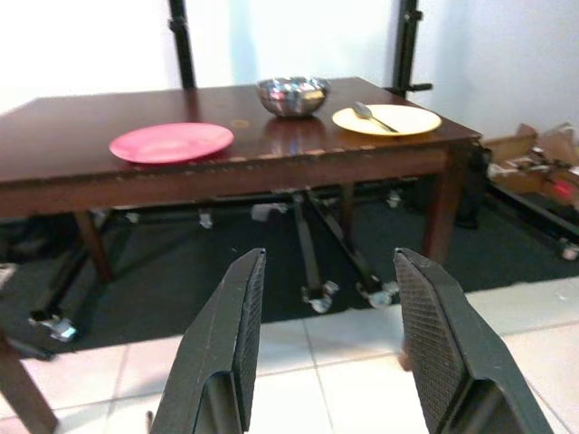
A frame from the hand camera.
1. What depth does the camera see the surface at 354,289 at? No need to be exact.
119 cm
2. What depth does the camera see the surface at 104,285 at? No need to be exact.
125 cm
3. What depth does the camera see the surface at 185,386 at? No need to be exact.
6 cm
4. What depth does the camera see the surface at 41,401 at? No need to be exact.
79 cm
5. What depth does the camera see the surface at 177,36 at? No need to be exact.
126 cm
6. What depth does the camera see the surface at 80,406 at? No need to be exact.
88 cm
